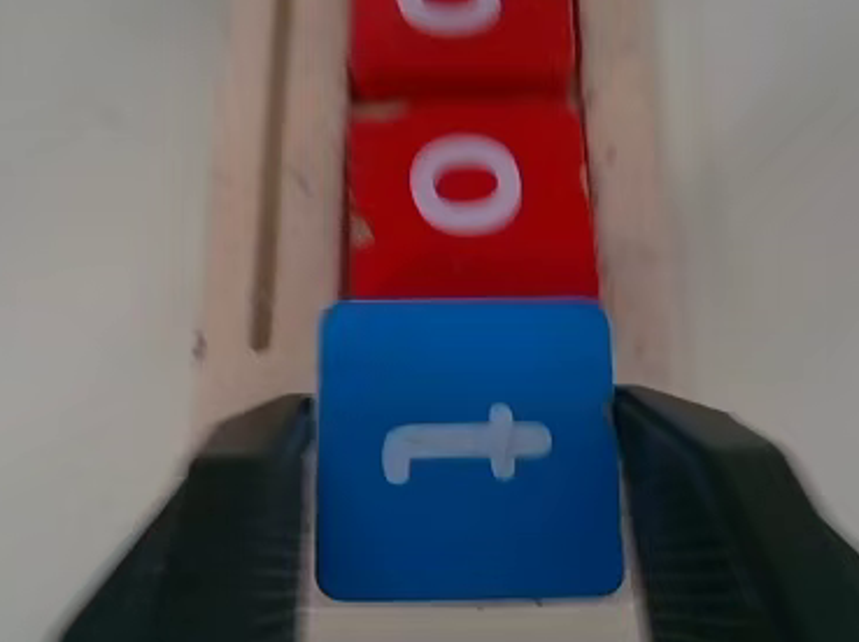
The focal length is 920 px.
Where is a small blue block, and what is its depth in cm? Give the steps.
Pixel: (464, 426)
Edges: (320, 451), (615, 451)
Size in pixels = 615 - 320 = 295 px
Real size ≈ 3.1 cm
Distance from the camera = focal length × real size / size in pixels = 920 × 3.1 / 295 = 9.7 cm
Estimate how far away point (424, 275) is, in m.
0.11
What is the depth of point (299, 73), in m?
0.13
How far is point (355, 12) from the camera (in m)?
0.12
